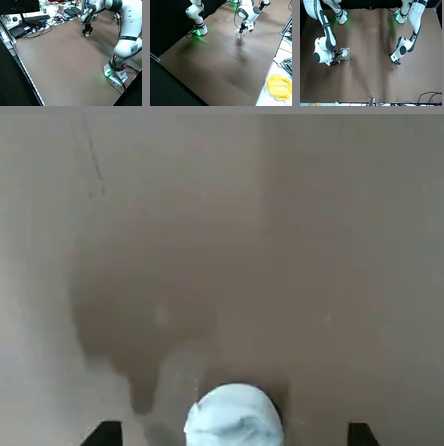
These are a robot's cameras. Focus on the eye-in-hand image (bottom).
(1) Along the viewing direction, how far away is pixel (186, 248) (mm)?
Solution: I'd say 146 mm.
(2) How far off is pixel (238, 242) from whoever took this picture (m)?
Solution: Around 0.144 m.
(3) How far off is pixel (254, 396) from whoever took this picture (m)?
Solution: 0.150 m or so.
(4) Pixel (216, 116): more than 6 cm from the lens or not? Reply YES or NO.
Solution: YES.
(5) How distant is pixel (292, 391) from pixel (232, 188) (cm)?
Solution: Approximately 8.4 cm.
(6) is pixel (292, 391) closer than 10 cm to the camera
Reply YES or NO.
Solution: NO.
